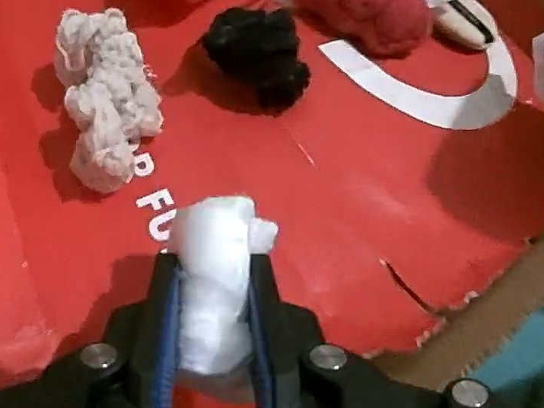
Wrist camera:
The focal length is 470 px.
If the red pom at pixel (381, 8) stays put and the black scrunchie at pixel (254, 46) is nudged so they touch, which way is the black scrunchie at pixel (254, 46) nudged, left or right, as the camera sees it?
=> right
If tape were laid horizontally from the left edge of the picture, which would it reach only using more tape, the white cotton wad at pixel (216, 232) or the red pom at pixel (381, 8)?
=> the red pom
